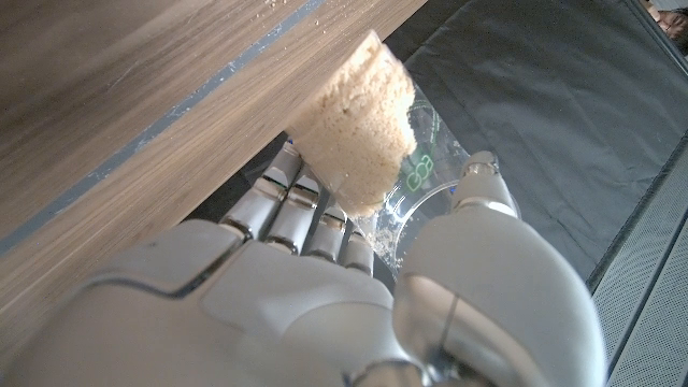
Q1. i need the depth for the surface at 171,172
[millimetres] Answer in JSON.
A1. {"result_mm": 318}

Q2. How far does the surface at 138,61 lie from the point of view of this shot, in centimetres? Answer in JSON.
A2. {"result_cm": 17.8}

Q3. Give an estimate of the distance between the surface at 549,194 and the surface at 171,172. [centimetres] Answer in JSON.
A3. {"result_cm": 90.0}

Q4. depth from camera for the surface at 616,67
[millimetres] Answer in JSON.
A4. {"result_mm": 765}

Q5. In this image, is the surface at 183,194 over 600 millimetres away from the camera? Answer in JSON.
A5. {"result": false}

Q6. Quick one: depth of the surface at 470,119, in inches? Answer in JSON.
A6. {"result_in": 25.7}

